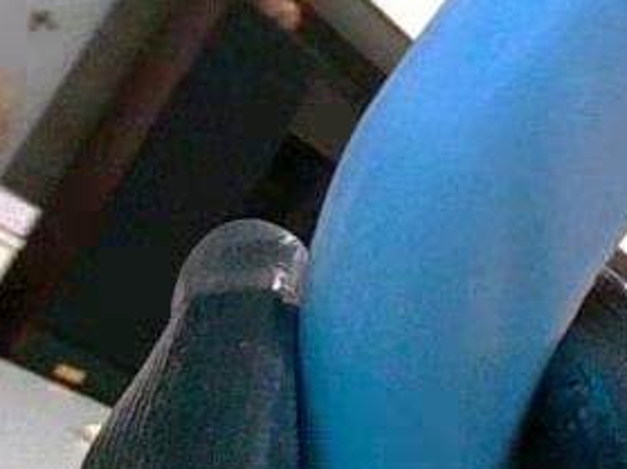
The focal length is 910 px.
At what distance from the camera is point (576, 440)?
0.211ft

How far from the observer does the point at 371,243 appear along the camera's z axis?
0.225 feet

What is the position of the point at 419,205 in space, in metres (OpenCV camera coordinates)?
(0.008, -0.002, 0.066)

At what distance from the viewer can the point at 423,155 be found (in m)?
0.065

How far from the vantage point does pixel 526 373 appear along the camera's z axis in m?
0.070

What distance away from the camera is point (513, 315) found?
0.067 meters

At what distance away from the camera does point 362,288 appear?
69mm

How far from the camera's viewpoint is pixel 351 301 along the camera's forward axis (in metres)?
0.070

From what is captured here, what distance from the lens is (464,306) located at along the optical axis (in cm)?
6.7

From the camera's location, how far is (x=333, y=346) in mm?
72

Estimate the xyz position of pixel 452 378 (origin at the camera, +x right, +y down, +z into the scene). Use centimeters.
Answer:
(1.0, 1.1, 6.9)
